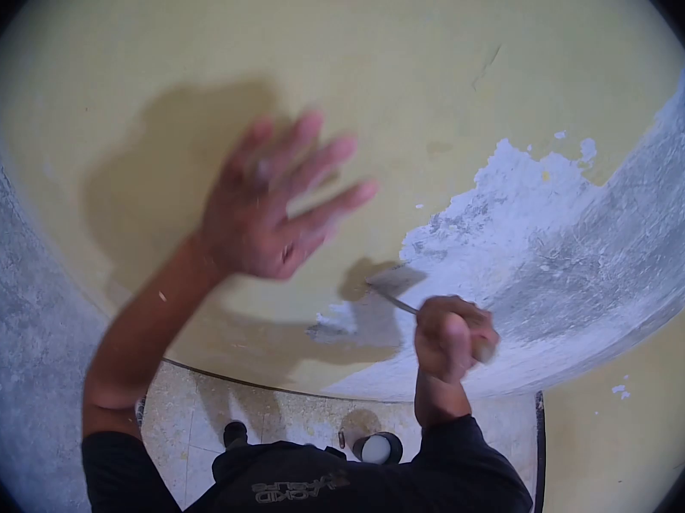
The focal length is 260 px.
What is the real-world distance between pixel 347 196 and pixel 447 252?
16.1 cm

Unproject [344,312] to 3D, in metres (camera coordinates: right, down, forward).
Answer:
(0.004, 0.090, 0.414)

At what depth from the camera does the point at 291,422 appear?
1.190 meters

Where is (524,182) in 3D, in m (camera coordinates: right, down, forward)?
(0.165, -0.067, 0.190)

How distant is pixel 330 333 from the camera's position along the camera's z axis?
0.489 meters

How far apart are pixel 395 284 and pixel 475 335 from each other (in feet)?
0.498

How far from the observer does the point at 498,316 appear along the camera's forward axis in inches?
15.79

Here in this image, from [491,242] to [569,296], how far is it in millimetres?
281

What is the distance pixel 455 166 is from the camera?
0.192 meters

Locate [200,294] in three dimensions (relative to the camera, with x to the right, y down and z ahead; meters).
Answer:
(-0.131, 0.035, 0.217)

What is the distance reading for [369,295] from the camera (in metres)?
0.360

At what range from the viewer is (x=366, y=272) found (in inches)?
12.50

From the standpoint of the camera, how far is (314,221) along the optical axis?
0.570 feet

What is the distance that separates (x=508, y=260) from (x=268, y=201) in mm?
282

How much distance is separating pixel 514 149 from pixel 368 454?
1.363 metres

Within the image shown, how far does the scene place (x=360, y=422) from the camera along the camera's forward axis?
129.9 centimetres

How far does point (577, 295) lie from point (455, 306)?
0.365 meters

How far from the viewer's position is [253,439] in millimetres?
1087
